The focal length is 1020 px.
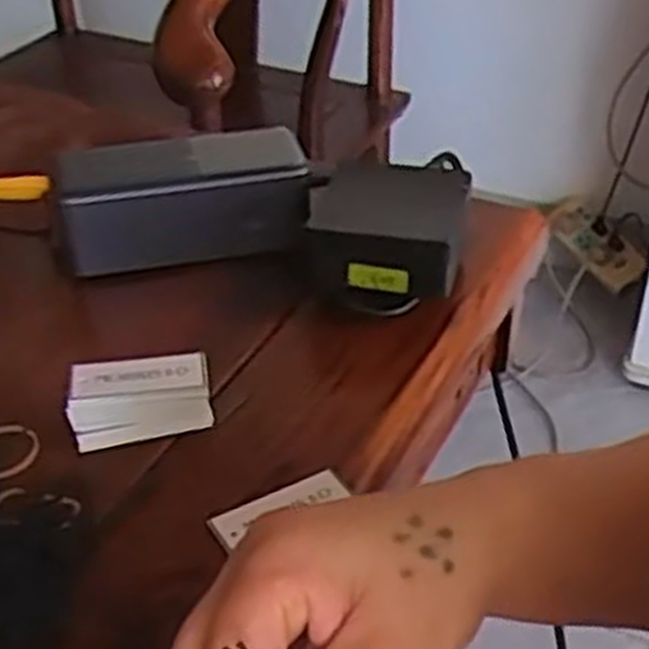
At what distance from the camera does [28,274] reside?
0.550m

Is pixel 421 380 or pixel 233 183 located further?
pixel 233 183

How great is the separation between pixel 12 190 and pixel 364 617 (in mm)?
428

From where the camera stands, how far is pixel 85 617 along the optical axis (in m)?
0.353

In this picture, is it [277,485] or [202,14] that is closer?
[277,485]

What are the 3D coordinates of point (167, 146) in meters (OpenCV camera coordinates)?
(-0.083, -0.094, 0.558)

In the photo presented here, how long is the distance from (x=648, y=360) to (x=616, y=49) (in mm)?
475

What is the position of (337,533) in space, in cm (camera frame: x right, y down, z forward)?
(0.4, 5.8, 28.1)

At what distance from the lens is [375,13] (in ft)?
4.432

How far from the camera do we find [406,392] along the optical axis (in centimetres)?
46.9

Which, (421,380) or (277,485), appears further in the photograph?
(421,380)

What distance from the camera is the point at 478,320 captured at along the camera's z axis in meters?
0.522

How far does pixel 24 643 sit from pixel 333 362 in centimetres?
20.2

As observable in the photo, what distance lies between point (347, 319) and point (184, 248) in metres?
0.099

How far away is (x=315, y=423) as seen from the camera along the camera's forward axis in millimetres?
449

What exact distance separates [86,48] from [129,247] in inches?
42.49

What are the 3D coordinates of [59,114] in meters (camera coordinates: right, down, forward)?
(-0.174, -0.137, 0.697)

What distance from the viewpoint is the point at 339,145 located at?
1460 mm

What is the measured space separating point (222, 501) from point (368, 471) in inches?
2.57

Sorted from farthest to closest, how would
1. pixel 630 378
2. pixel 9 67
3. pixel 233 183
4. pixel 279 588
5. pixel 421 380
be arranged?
1. pixel 630 378
2. pixel 9 67
3. pixel 233 183
4. pixel 421 380
5. pixel 279 588

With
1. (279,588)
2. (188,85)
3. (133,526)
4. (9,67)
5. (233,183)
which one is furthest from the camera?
(9,67)

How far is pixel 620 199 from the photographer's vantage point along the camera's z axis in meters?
1.763

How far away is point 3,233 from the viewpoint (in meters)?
0.589
